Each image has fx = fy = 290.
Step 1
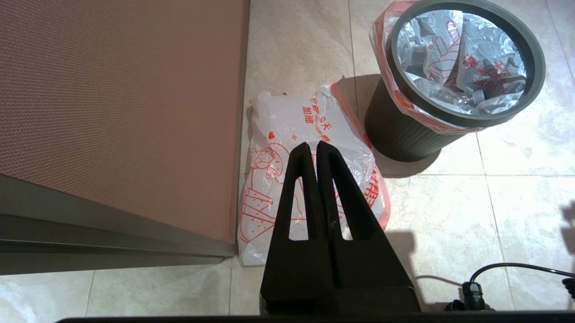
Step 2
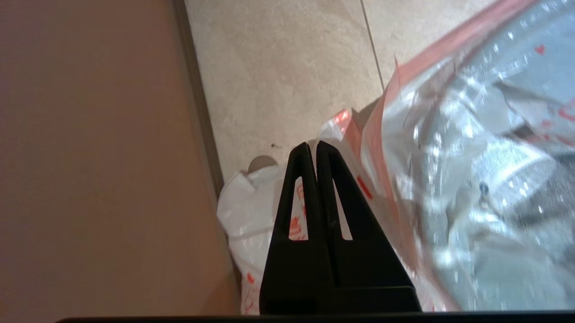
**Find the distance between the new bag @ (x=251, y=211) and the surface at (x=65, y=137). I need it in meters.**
0.230 metres.

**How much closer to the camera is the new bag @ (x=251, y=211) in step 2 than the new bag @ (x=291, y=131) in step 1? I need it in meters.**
0.206 metres.

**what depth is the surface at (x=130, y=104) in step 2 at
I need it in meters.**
0.379 metres.

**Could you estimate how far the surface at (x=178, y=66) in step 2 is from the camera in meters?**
0.497 metres.

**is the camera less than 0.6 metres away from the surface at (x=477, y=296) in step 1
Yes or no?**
Yes.

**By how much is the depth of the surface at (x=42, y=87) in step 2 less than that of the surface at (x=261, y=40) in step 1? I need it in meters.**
0.592 metres.

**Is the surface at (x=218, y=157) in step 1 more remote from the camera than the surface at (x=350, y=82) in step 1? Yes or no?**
No.

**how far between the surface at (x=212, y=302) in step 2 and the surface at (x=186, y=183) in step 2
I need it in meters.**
0.186 metres.

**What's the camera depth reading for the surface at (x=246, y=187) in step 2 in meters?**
0.443 metres.

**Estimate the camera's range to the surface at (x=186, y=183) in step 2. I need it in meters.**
0.459 metres.

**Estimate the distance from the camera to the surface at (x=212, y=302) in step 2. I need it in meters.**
0.442 metres.

